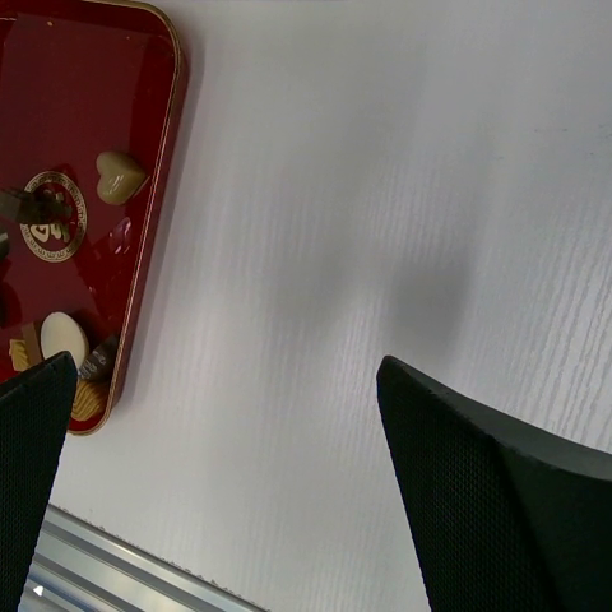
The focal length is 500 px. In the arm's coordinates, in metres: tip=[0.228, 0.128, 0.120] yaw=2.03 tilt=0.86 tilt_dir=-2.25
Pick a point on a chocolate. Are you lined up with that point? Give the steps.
Chocolate: pixel (97, 369)
Going straight down, the gripper lands at: (324, 320)
Error right in the image ≈ -0.127 m
Error up in the image ≈ -0.034 m
Image right, in the arm's axes = (cos(yaw), sin(yaw)) = (cos(2.03), sin(2.03)) = (-0.443, 0.896)
Image up, in the arm's axes = (-sin(yaw), cos(yaw)) = (-0.896, -0.443)
Move = error right × image right + error up × image up = -0.127 × (-0.443, 0.896) + (-0.034) × (-0.896, -0.443) = (0.087, -0.099) m
New position = tip + move = (0.228, 0.128) + (0.087, -0.099) = (0.315, 0.029) m
Distance to move = √(0.087² + (-0.099)²) = 0.132 m
Lined up (within 0.02 m)? 0.132 ≥ 0.02, so no
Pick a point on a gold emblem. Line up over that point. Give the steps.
Gold emblem: pixel (55, 242)
Going straight down, the gripper lands at: (324, 320)
Error right in the image ≈ -0.171 m
Error up in the image ≈ 0.039 m
Image right, in the arm's axes = (cos(yaw), sin(yaw)) = (cos(2.03), sin(2.03)) = (-0.443, 0.896)
Image up, in the arm's axes = (-sin(yaw), cos(yaw)) = (-0.896, -0.443)
Move = error right × image right + error up × image up = -0.171 × (-0.443, 0.896) + 0.039 × (-0.896, -0.443) = (0.041, -0.170) m
New position = tip + move = (0.228, 0.128) + (0.041, -0.170) = (0.269, -0.042) m
Distance to move = √(0.041² + (-0.170)²) = 0.175 m
Lined up before the move (within 0.02 m)? 0.175 ≥ 0.02, so no
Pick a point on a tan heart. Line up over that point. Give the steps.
Tan heart: pixel (123, 175)
Going straight down, the gripper lands at: (324, 320)
Error right in the image ≈ -0.109 m
Error up in the image ≈ 0.074 m
Image right, in the arm's axes = (cos(yaw), sin(yaw)) = (cos(2.03), sin(2.03)) = (-0.443, 0.896)
Image up, in the arm's axes = (-sin(yaw), cos(yaw)) = (-0.896, -0.443)
Move = error right × image right + error up × image up = -0.109 × (-0.443, 0.896) + 0.074 × (-0.896, -0.443) = (-0.018, -0.130) m
New position = tip + move = (0.228, 0.128) + (-0.018, -0.130) = (0.210, -0.002) m
Distance to move = √((-0.018)² + (-0.130)²) = 0.131 m
Lined up before the move (within 0.02 m)? 0.131 ≥ 0.02, so no
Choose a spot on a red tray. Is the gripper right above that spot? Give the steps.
Red tray: pixel (58, 82)
Going straight down, the gripper lands at: (324, 320)
Error right in the image ≈ -0.161 m
Error up in the image ≈ 0.132 m
Image right, in the arm's axes = (cos(yaw), sin(yaw)) = (cos(2.03), sin(2.03)) = (-0.443, 0.896)
Image up, in the arm's axes = (-sin(yaw), cos(yaw)) = (-0.896, -0.443)
Move = error right × image right + error up × image up = -0.161 × (-0.443, 0.896) + 0.132 × (-0.896, -0.443) = (-0.047, -0.203) m
New position = tip + move = (0.228, 0.128) + (-0.047, -0.203) = (0.181, -0.075) m
Distance to move = √((-0.047)² + (-0.203)²) = 0.208 m
Lined up (within 0.02 m)? 0.208 ≥ 0.02, so no
